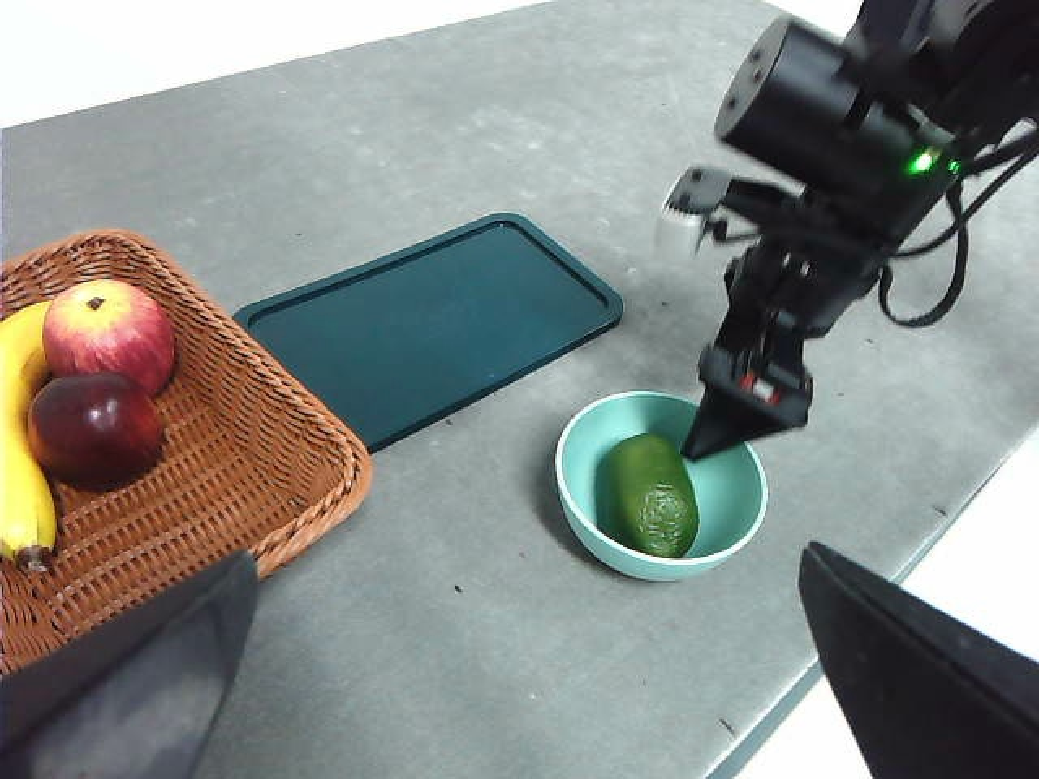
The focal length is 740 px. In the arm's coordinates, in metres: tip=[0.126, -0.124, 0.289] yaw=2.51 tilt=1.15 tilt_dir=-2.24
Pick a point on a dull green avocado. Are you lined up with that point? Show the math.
Dull green avocado: pixel (646, 502)
Going straight down, the gripper lands: below the picture
Gap right in the picture ≈ 0.081 m
Gap up in the picture ≈ 0.187 m
Picture right, in the arm's axes = (cos(yaw), sin(yaw)) = (cos(2.51), sin(2.51)) = (-0.807, 0.590)
Picture up, in the arm's axes = (-sin(yaw), cos(yaw)) = (-0.590, -0.807)
Move = gap right * picture right + gap up * picture up = 0.081 * (-0.807, 0.590) + 0.187 * (-0.590, -0.807) = (-0.176, -0.103) m
New position = tip + move = (0.126, -0.124) + (-0.176, -0.103) = (-0.050, -0.227) m
Length of the move = sqrt((-0.176)^2 + (-0.103)^2) = 0.204 m
Lined up (within 0.02 m)? 0.204 >= 0.02, so no
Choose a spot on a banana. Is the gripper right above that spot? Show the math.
Banana: pixel (26, 503)
Going straight down, the gripper lands: below the picture
Gap right in the picture ≈ -0.246 m
Gap up in the picture ≈ 0.165 m
Picture right, in the arm's axes = (cos(yaw), sin(yaw)) = (cos(2.51), sin(2.51)) = (-0.807, 0.590)
Picture up, in the arm's axes = (-sin(yaw), cos(yaw)) = (-0.590, -0.807)
Move = gap right * picture right + gap up * picture up = -0.246 * (-0.807, 0.590) + 0.165 * (-0.590, -0.807) = (0.101, -0.278) m
New position = tip + move = (0.126, -0.124) + (0.101, -0.278) = (0.227, -0.402) m
Length of the move = sqrt(0.101^2 + (-0.278)^2) = 0.296 m
Lined up (within 0.02 m)? 0.296 >= 0.02, so no
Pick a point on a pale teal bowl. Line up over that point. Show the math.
Pale teal bowl: pixel (731, 487)
Going straight down, the gripper lands: below the picture
Gap right in the picture ≈ 0.137 m
Gap up in the picture ≈ 0.208 m
Picture right, in the arm's axes = (cos(yaw), sin(yaw)) = (cos(2.51), sin(2.51)) = (-0.807, 0.590)
Picture up, in the arm's axes = (-sin(yaw), cos(yaw)) = (-0.590, -0.807)
Move = gap right * picture right + gap up * picture up = 0.137 * (-0.807, 0.590) + 0.208 * (-0.590, -0.807) = (-0.233, -0.087) m
New position = tip + move = (0.126, -0.124) + (-0.233, -0.087) = (-0.107, -0.211) m
Length of the move = sqrt((-0.233)^2 + (-0.087)^2) = 0.249 m
Lined up before moving (within 0.02 m)? 0.249 >= 0.02, so no
